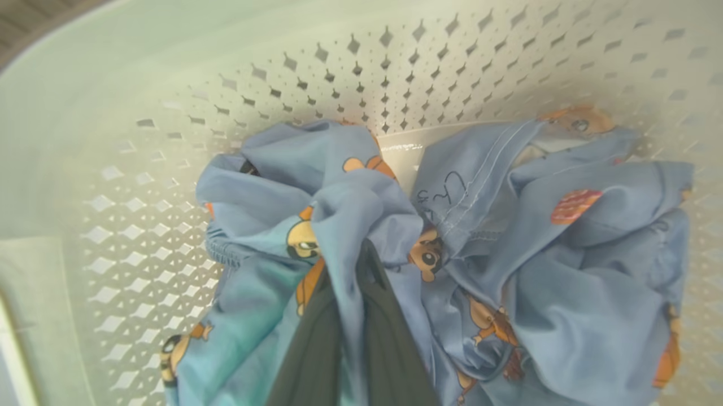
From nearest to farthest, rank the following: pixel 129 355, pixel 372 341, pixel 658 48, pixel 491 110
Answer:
1. pixel 372 341
2. pixel 658 48
3. pixel 129 355
4. pixel 491 110

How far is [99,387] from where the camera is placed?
114 mm

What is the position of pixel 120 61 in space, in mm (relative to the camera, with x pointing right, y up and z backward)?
(-81, 45, -90)

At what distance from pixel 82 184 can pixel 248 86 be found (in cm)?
8.2

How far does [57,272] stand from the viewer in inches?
4.02

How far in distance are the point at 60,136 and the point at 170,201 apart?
0.066 meters

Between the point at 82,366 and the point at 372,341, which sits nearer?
the point at 372,341

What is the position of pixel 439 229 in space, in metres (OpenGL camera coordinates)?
(0.047, -0.020, -0.163)

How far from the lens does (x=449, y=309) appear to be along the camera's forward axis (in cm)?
15.4

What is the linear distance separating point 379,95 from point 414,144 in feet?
0.186

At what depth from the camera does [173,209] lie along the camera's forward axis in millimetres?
163

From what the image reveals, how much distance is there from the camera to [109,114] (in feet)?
0.356

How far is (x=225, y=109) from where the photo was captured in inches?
5.62

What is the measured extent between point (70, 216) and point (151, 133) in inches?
1.89

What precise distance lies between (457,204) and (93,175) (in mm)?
178

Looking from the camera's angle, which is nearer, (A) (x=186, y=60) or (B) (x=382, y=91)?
(A) (x=186, y=60)

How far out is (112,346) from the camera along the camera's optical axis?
124mm

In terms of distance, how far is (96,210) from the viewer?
0.393ft

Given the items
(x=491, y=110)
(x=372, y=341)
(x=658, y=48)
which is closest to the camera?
(x=372, y=341)

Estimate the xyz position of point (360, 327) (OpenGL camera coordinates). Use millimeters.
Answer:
(0, -33, -69)

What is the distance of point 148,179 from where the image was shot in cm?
14.4

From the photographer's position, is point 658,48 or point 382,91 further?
point 382,91
